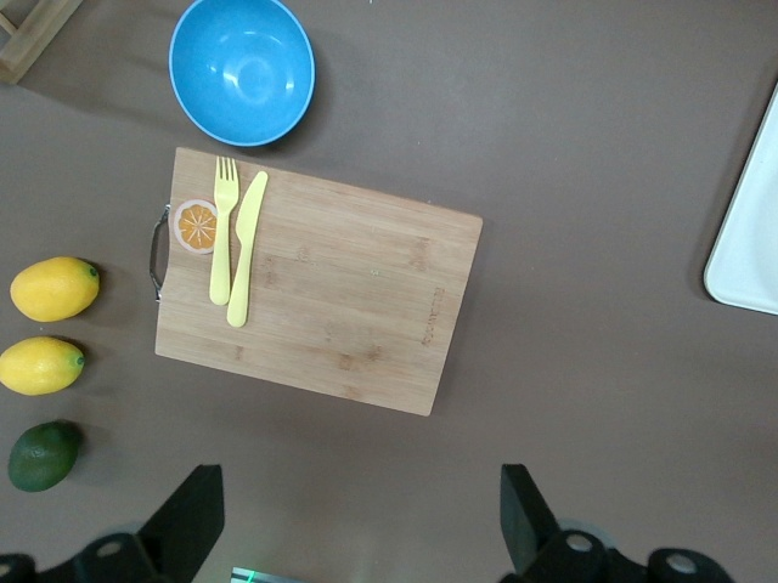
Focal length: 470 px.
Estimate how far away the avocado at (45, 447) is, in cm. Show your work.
Actual span ~ 7.6 cm
Endpoints: (37, 491), (51, 422)
Span in the image = sqrt((51 - 37)**2 + (491 - 422)**2) = 70 px
Depth = focal length * actual span / span in the image = 470 * 7.6 / 70 = 51.0 cm
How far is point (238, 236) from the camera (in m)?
0.503
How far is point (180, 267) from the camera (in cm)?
51.5
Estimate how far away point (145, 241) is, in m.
0.521
